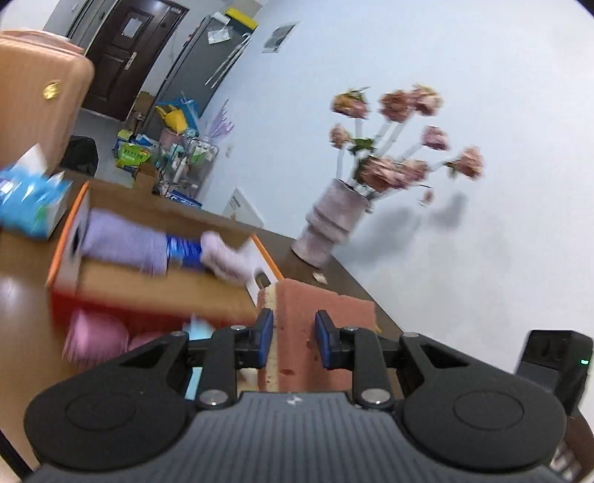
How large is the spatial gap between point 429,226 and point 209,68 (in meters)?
2.678

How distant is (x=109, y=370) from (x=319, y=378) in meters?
0.102

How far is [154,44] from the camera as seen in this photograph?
2913 mm

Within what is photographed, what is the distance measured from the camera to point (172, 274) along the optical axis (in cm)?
39.4

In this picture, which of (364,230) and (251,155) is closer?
(364,230)

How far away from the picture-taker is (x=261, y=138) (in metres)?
1.567

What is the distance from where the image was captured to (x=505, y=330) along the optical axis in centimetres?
52.9

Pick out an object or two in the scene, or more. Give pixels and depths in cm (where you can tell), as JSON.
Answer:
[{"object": "pink sponge", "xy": [319, 301], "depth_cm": 16.2}, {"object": "blue tissue pack", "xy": [29, 207]}, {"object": "red box", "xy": [59, 256], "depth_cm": 19.5}]

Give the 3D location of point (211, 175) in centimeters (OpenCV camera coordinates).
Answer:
(-63.1, -54.5, 195.9)

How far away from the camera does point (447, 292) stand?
0.674 metres

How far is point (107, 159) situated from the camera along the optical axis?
220.1 cm

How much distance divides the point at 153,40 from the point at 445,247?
4.547m

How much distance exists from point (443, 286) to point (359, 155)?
421 mm

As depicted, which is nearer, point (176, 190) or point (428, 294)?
point (428, 294)

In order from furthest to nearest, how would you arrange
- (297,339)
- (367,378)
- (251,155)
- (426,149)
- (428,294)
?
(251,155)
(426,149)
(428,294)
(297,339)
(367,378)

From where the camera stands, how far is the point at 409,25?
90.3cm

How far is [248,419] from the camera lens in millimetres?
53

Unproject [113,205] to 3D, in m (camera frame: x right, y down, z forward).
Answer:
(-0.281, -0.066, 0.358)
